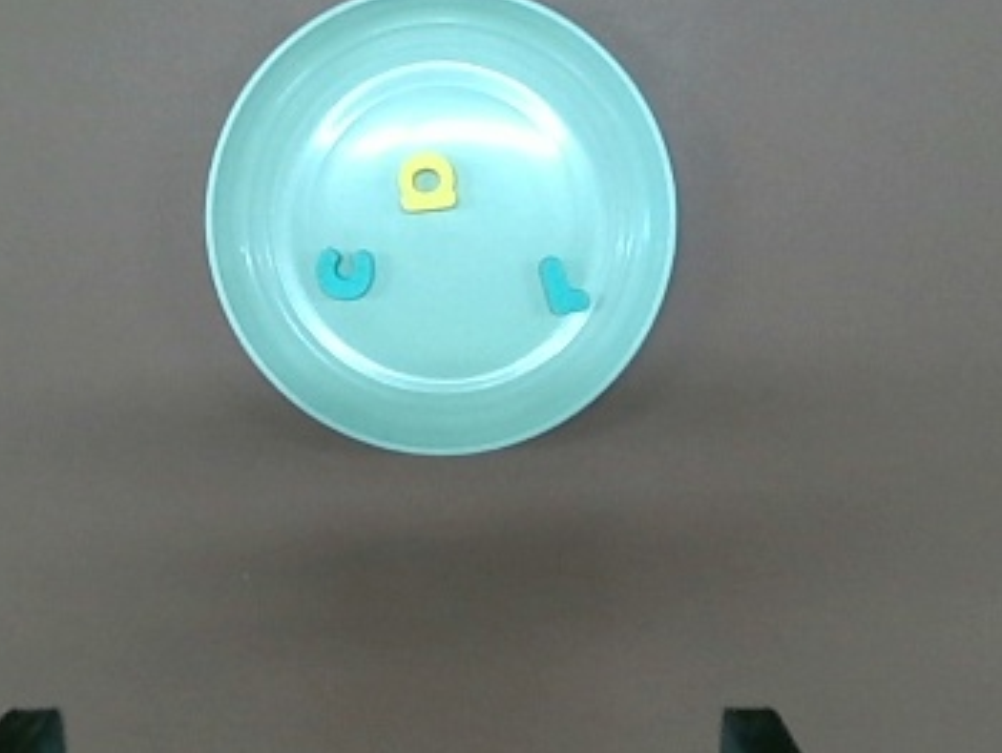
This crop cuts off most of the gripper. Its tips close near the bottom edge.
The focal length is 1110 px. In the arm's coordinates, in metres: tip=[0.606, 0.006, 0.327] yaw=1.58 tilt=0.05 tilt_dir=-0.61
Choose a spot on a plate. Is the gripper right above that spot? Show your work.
Plate: at (442, 201)
Where the gripper would land: (464, 360)
Offset right in the picture ≈ -0.008 m
Offset up in the picture ≈ 0.069 m
Picture right, in the arm's axes = (cos(yaw), sin(yaw)) = (cos(1.58), sin(1.58)) = (-0.009, 1.000)
Picture up, in the arm's axes = (-sin(yaw), cos(yaw)) = (-1.000, -0.009)
Move = offset right × picture right + offset up × picture up = -0.008 × (-0.009, 1.000) + 0.069 × (-1.000, -0.009) = (-0.069, -0.009) m
New position = tip + move = (0.606, 0.006) + (-0.069, -0.009) = (0.537, -0.003) m
Distance to move = √((-0.069)² + (-0.009)²) = 0.070 m
Lined up (within 0.02 m)? 0.070 ≥ 0.02, so no
